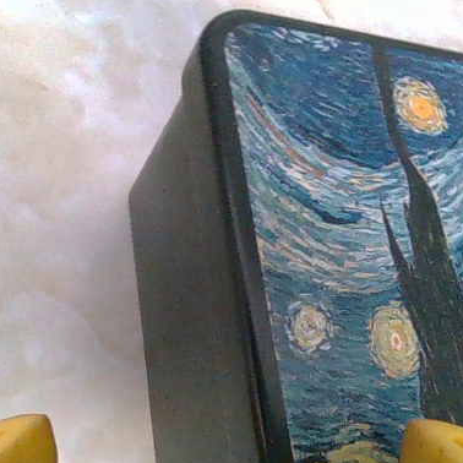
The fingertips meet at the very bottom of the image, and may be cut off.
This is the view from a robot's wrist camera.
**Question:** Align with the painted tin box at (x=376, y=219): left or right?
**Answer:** Right

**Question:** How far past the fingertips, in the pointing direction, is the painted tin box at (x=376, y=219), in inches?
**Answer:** 1.3in

